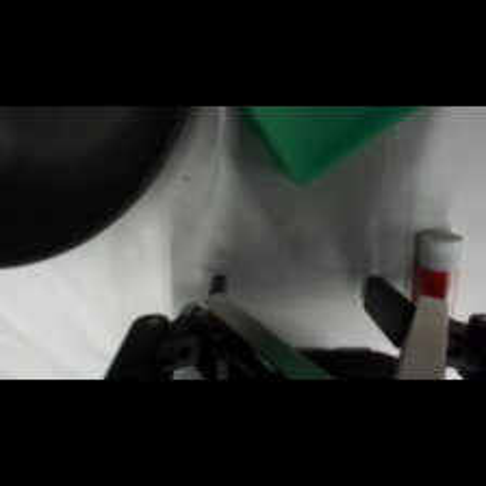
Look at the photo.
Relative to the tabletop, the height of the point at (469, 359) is 6.2 cm.
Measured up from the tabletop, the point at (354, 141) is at 4.6 cm.
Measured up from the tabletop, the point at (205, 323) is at 6.1 cm.
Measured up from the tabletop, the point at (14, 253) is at 5.6 cm.
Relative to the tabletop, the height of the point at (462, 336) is 5.7 cm.
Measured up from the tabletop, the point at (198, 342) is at 6.3 cm.
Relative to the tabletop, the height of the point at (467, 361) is 6.2 cm.
